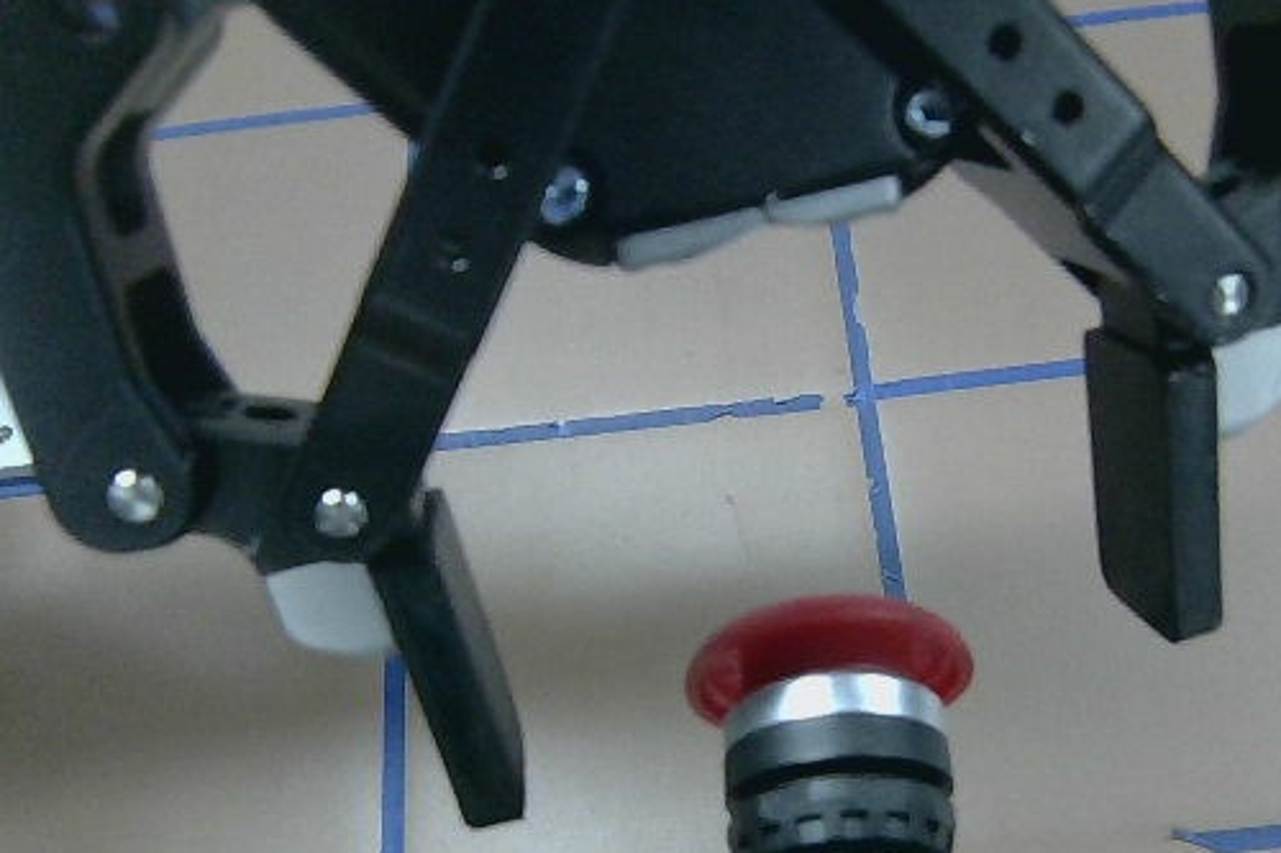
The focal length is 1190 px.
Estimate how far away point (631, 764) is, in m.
0.499
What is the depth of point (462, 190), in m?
0.123
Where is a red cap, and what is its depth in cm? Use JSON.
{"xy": [795, 639], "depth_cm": 16.0}
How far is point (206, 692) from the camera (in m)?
0.524
